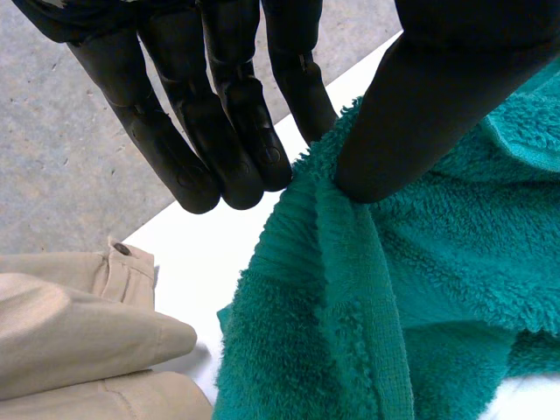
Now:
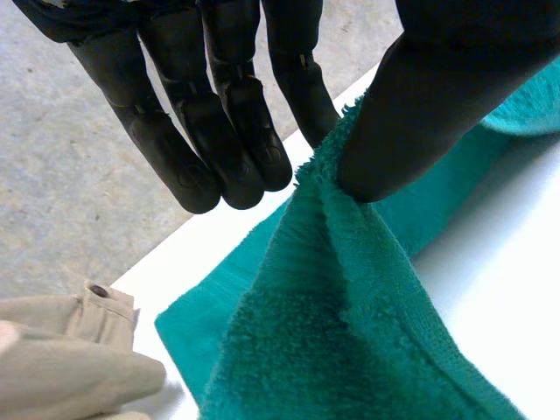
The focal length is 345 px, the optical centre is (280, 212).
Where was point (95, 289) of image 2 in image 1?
[119, 246]
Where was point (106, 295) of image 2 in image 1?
[128, 253]
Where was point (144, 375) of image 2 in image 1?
[177, 338]
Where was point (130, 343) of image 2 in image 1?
[152, 300]
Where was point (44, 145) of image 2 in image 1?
[60, 94]
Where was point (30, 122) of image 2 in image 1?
[45, 68]
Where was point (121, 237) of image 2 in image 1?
[135, 192]
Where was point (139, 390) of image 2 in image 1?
[173, 351]
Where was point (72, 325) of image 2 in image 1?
[99, 281]
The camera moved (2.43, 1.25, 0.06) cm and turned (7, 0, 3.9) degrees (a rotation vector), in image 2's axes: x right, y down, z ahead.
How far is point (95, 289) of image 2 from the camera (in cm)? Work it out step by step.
Same point in image 1: (119, 246)
Lens distortion: small
Without the rotation = (119, 246) rotated by (-7, 0, -3.9) degrees = (120, 300)
Shift in x = 120 - 95 = 25 px
Pixels from centre = 120 - 280 = -160 px
Depth = (focal length * move right - pixels from centre * move ahead) / shift = (345 * 2.43 - (-160) * 0.06) / 25 = (838.35 - (-9.6)) / 25 = 847.95 / 25 = 33.9 cm
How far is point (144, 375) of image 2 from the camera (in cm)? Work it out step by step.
Same point in image 1: (177, 338)
Lens distortion: small
Without the rotation = (177, 338) rotated by (-7, 0, -3.9) degrees = (182, 396)
Shift in x = 182 - 144 = 38 px
Pixels from centre = 182 - 280 = -98 px
Depth = (focal length * move right - pixels from centre * move ahead) / shift = (345 * 2.43 - (-98) * 0.06) / 38 = (838.35 - (-5.88)) / 38 = 844.23 / 38 = 22.2 cm
